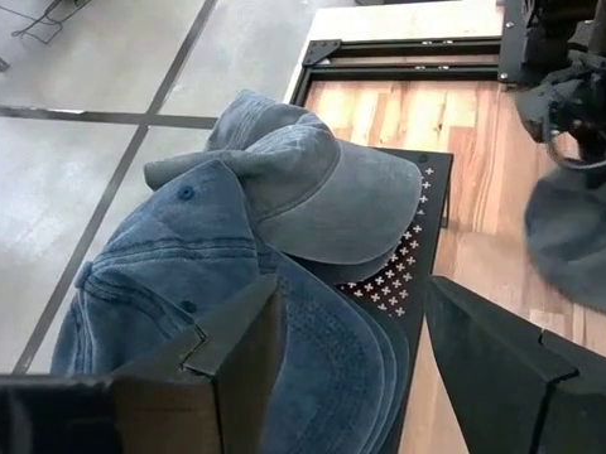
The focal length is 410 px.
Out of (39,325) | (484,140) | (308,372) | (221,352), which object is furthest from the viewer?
(39,325)

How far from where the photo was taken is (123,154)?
6.798ft

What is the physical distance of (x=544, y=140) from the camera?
384 mm

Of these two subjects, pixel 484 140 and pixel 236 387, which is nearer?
pixel 236 387

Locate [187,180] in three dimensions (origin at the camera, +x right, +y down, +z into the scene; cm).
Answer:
(-6.9, -2.7, 24.7)

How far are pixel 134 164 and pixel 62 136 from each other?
60.6 cm

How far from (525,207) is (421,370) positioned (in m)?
0.239

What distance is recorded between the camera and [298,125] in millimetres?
342

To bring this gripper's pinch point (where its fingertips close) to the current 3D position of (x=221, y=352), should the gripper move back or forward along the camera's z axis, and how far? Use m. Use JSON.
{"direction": "back", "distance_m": 0.044}

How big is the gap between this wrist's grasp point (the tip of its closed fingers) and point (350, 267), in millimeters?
227

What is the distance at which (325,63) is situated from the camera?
0.716 metres

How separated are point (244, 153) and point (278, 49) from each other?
199.6 centimetres

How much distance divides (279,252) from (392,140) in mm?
386

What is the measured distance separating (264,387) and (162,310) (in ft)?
0.558

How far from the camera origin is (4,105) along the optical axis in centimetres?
259.6

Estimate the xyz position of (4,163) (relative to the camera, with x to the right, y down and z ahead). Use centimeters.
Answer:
(-167.0, -35.6, 233.1)

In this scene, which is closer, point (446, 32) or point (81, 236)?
point (446, 32)

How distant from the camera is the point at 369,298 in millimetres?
362

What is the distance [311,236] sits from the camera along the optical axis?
31.3 cm

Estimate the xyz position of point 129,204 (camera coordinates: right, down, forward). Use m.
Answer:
(-0.793, -0.101, 1.897)

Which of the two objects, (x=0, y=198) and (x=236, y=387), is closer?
(x=236, y=387)

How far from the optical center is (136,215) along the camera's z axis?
24.3 cm

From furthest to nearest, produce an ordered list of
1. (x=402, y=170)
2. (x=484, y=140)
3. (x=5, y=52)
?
(x=5, y=52) > (x=484, y=140) > (x=402, y=170)

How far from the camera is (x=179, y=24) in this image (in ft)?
8.087

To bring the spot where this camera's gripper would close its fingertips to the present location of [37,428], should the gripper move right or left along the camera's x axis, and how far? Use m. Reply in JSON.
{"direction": "left", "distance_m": 0.037}

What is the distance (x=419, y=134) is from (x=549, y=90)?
0.768 ft

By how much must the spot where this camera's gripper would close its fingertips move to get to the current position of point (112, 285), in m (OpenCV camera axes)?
(-0.121, 0.013, 0.123)
